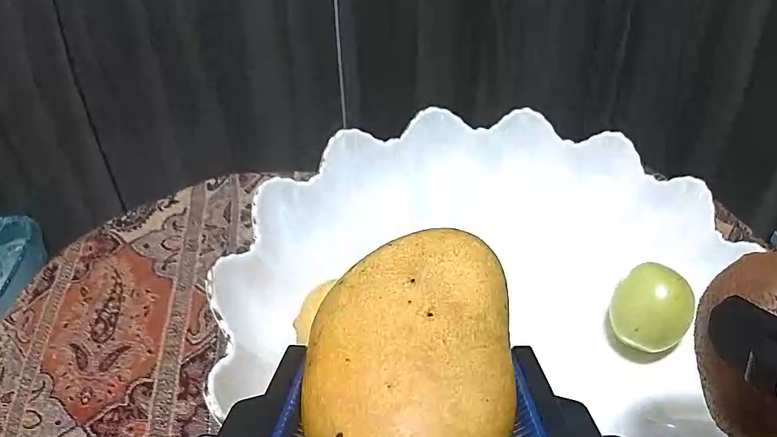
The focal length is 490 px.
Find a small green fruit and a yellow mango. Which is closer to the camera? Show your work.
Small green fruit: pixel (652, 307), depth ≈ 22.0 cm
Yellow mango: pixel (410, 376), depth ≈ 8.8 cm
Depths: 8.8 < 22.0
Closer to the camera: yellow mango
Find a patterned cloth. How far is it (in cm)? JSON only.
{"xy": [115, 298], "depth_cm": 28.0}
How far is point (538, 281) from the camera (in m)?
0.29
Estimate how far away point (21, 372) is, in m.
0.23
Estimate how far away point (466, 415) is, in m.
0.09
